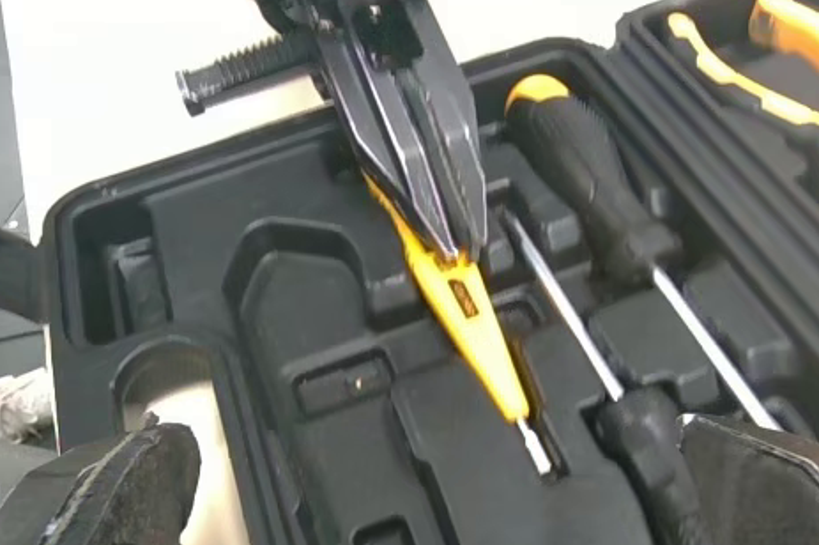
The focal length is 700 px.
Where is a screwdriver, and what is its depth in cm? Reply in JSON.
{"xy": [561, 135], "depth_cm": 20.6}
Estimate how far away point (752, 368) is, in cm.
17.1
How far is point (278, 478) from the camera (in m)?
0.166
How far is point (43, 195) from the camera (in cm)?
27.1
